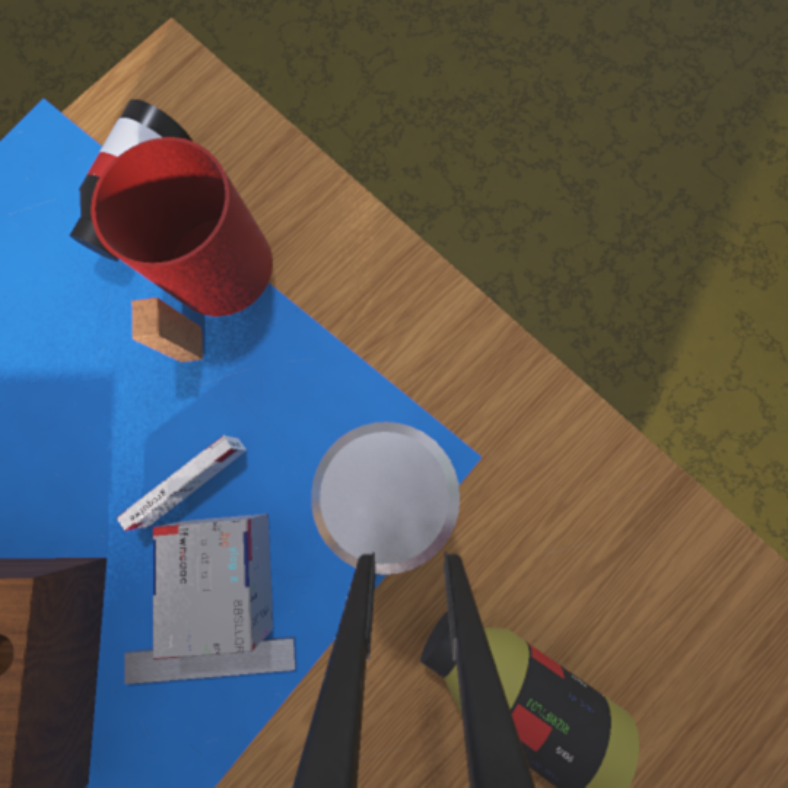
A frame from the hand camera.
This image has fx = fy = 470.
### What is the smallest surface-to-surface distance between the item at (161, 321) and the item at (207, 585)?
~10 cm

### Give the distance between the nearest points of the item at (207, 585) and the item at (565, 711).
~9 cm

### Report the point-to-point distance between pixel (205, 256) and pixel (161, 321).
~5 cm

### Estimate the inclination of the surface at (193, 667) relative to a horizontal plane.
~0°

